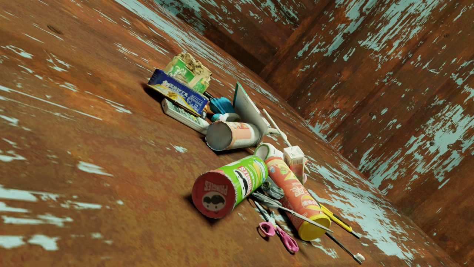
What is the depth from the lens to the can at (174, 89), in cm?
81.9
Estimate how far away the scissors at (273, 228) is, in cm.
64.8
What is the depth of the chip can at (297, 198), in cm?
77.4
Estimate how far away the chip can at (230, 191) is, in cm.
61.3
